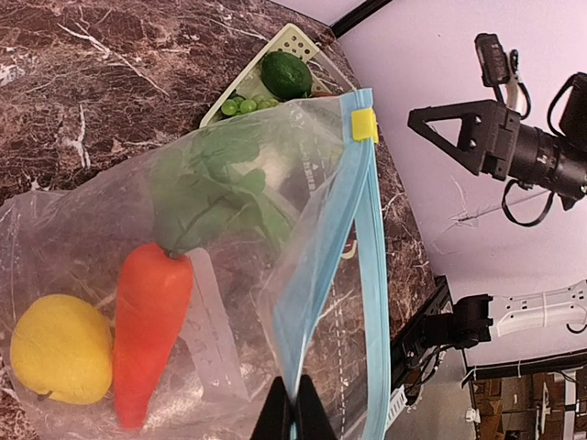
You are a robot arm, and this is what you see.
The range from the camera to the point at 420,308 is 0.587 m.
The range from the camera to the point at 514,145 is 0.217 m.
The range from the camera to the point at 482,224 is 0.633 m.
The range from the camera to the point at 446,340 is 0.499 m.
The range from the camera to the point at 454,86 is 0.614 m.
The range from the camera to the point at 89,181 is 0.245 m.
